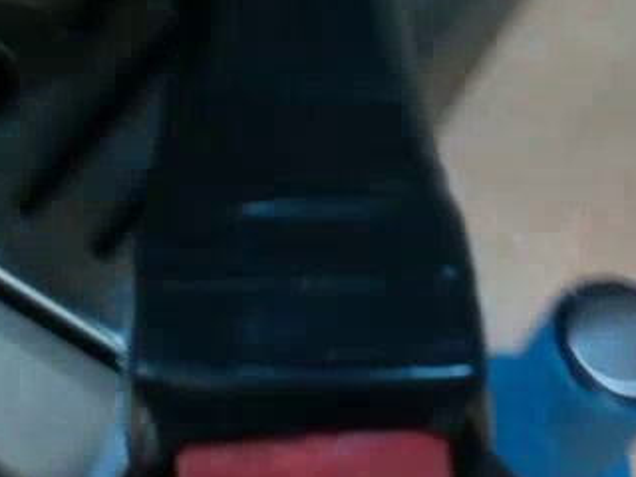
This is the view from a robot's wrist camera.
Nearer to camera: the blue tamper near column 591, row 402, or the surface at column 476, row 368? Answer in a sentence.
=> Comparing how far the blue tamper near column 591, row 402 and the surface at column 476, row 368 are from the camera, the nearer is the surface at column 476, row 368.
For this photo, is the surface at column 408, row 416 or the surface at column 88, row 169 closer to the camera? Answer in a sentence.
=> Of the surface at column 408, row 416 and the surface at column 88, row 169, nearest the camera position is the surface at column 408, row 416.
whats closer to the camera the surface at column 156, row 30 or the surface at column 476, row 456
Answer in a sentence.
=> Of the surface at column 156, row 30 and the surface at column 476, row 456, the one in front from the camera's view is the surface at column 476, row 456.
I need the actual distance from the surface at column 472, row 171 to the blue tamper near column 591, row 402, not the on-screen one. Answer in a sentence.
=> The blue tamper near column 591, row 402 lies at a distance from the surface at column 472, row 171 of about 4.3 inches.
From where the camera stands, is the surface at column 472, row 171 or the surface at column 253, row 187 closer? Answer in a sentence.
=> Of the surface at column 472, row 171 and the surface at column 253, row 187, the shallower in depth is the surface at column 253, row 187.
